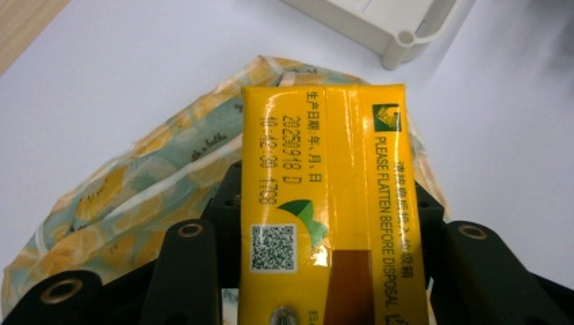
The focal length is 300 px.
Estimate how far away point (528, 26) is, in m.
0.28
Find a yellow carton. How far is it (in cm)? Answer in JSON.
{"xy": [332, 253], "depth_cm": 6.9}
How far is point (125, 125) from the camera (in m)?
0.25
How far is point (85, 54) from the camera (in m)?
0.26
